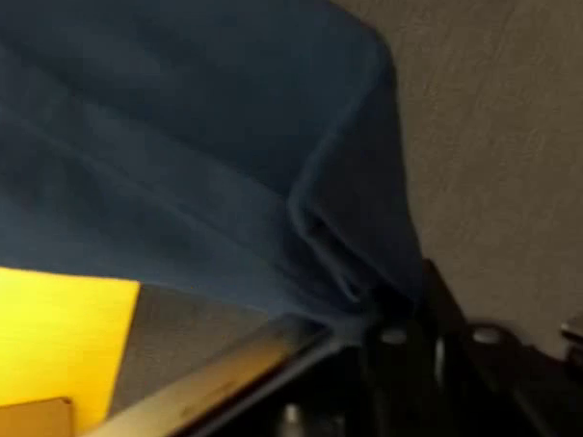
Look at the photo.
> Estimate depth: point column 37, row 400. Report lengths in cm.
56.6 centimeters
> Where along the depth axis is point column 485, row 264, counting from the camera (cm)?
158.2 centimeters
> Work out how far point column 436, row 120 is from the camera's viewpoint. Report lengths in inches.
55.0 inches
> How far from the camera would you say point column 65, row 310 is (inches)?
21.3 inches
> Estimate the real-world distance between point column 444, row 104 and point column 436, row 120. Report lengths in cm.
3.5 centimeters
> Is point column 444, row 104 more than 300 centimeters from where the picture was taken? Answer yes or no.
no
